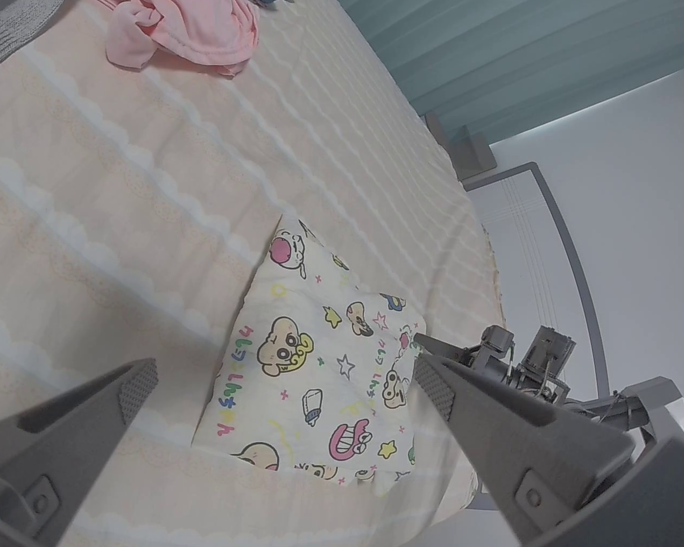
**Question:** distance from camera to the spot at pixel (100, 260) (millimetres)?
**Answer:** Its depth is about 136 millimetres.

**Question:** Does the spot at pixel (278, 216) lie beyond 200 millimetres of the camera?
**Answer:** yes

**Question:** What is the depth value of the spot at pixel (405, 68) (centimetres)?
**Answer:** Close to 123.0 centimetres.

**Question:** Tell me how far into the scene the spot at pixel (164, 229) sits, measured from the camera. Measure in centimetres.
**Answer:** That's 17.7 centimetres.

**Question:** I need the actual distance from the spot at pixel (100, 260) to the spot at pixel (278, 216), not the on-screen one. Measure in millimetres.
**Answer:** Around 178 millimetres.

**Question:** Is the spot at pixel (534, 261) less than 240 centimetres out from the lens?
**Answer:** yes

